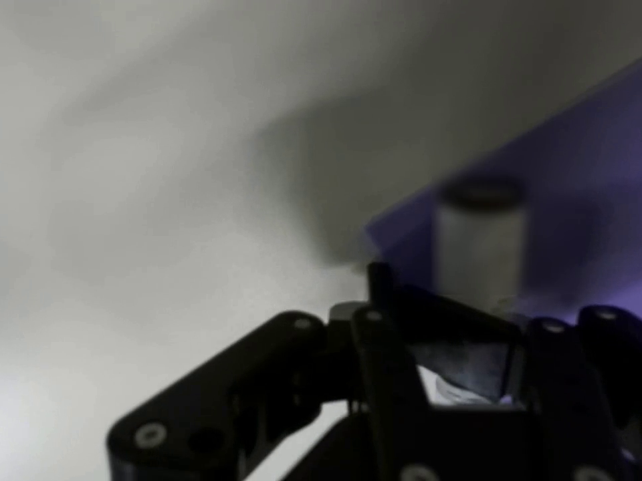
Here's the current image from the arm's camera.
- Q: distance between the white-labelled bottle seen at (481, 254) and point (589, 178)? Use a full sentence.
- Taking depth into account, the white-labelled bottle seen at (481, 254) and point (589, 178) are 4.1 centimetres apart.
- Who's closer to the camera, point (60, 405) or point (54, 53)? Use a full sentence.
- Comparing point (60, 405) with point (54, 53), the nearer to the camera is point (54, 53).
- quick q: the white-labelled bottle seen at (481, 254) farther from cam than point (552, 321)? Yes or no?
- yes
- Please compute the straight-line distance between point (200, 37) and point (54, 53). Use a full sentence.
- Measured point to point, point (200, 37) and point (54, 53) are 4.9 centimetres apart.
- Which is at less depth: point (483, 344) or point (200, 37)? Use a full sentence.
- Comparing point (483, 344) with point (200, 37), the nearer to the camera is point (483, 344).
